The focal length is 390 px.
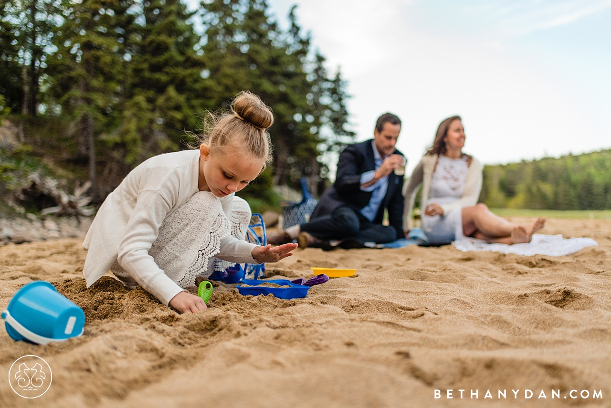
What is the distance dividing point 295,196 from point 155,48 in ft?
23.2

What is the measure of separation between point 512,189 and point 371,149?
4902 mm

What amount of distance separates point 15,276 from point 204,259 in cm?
122

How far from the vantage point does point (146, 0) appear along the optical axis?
8016mm

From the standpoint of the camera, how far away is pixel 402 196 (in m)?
4.19

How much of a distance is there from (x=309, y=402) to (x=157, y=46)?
28.2 feet

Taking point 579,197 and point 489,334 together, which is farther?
point 579,197

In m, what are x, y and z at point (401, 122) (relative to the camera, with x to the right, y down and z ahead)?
(0.93, -0.79, 3.80)

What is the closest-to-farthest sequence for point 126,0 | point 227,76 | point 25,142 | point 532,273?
point 532,273
point 25,142
point 126,0
point 227,76

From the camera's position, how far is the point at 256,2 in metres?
14.6

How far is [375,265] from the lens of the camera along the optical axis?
9.00 ft

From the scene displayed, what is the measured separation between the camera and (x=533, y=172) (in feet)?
23.7

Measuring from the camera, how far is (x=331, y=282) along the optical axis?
2.12 meters

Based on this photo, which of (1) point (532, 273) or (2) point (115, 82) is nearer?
(1) point (532, 273)

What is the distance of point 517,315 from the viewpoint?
4.67ft

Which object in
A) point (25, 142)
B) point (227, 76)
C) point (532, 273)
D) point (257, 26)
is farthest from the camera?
point (257, 26)

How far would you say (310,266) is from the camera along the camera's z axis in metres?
2.77

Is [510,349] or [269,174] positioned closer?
[510,349]

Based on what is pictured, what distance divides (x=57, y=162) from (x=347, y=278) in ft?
20.5

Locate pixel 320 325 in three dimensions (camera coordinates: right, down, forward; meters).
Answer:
(0.05, 0.41, 1.31)

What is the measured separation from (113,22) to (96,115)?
5.93 ft

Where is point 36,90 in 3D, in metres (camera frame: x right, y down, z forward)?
(-4.22, -1.77, 6.15)

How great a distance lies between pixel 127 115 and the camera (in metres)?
6.99
